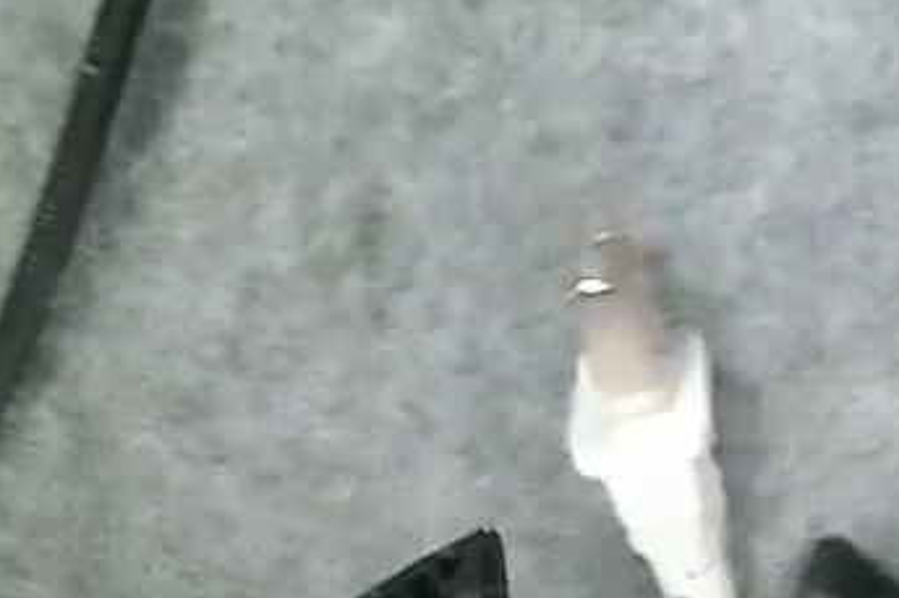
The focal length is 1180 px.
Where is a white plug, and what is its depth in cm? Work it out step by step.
Location: (644, 429)
Endpoints: (573, 458), (711, 442)
Size in the image = √((711 - 573)² + (458 - 442)²) = 139 px
Actual size ≈ 1.7 cm
Depth = focal length × actual size / size in the image = 1180 × 1.7 / 139 = 14.4 cm
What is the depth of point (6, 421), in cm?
15.0
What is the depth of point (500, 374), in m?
0.144
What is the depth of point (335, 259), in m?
0.138
